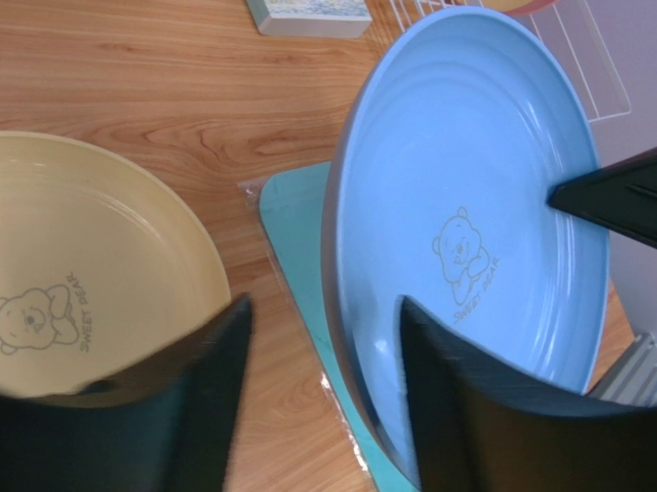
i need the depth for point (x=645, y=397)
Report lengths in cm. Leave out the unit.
63.4
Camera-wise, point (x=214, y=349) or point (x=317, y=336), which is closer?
point (x=214, y=349)
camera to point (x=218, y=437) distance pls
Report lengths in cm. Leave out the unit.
10.4
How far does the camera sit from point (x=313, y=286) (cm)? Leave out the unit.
35.0
